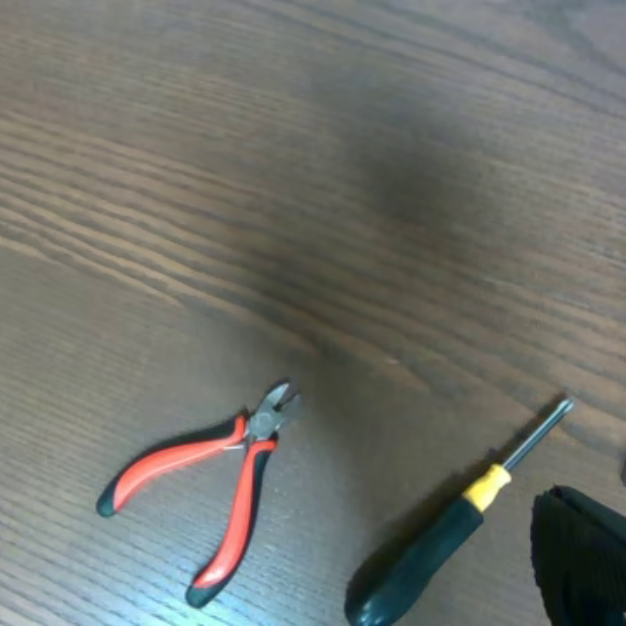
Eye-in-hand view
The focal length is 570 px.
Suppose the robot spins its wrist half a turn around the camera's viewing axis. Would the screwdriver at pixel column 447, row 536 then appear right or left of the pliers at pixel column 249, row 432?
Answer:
left
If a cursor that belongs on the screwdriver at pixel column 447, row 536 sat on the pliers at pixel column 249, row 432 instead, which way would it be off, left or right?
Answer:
left
